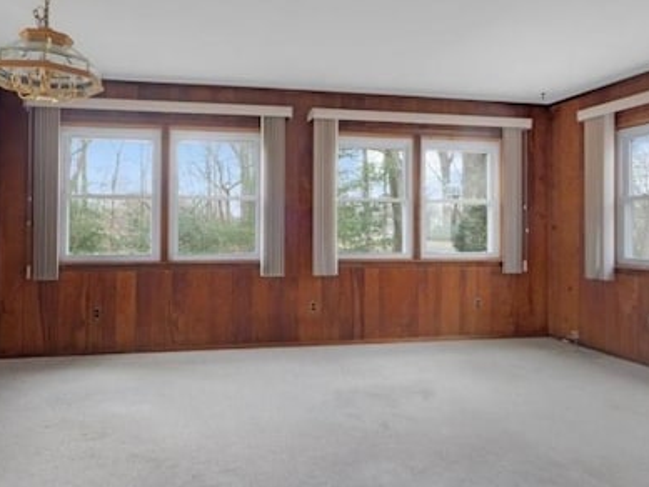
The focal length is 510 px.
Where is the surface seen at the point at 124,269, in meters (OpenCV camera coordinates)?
(-1.83, 0.23, 4.49)

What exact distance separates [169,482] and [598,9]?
3.53 meters

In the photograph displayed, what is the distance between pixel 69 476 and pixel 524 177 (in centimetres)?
485

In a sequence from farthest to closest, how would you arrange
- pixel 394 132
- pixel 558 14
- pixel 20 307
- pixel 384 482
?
pixel 394 132 → pixel 20 307 → pixel 558 14 → pixel 384 482

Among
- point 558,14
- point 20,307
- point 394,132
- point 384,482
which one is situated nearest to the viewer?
point 384,482

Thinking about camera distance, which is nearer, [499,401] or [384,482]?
[384,482]

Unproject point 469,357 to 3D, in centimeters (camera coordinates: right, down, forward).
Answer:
(127, 101, 468)

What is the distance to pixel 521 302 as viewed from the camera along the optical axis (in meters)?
5.55

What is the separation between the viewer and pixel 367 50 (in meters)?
3.79

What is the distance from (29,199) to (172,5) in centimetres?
237

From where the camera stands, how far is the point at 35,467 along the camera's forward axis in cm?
238

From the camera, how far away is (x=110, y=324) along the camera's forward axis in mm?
4482

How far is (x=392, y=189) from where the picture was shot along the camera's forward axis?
526 centimetres

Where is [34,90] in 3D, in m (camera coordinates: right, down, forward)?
(-1.51, -0.79, 2.47)

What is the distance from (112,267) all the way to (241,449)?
248cm

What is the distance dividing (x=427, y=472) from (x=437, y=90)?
3634mm

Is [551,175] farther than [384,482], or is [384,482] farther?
[551,175]

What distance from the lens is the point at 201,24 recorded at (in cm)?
320

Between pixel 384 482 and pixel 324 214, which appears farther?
pixel 324 214

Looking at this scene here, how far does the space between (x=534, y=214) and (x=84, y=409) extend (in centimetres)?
463

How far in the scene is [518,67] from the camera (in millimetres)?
4267

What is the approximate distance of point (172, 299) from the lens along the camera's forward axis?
462 cm

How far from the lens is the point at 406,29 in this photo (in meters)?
3.37
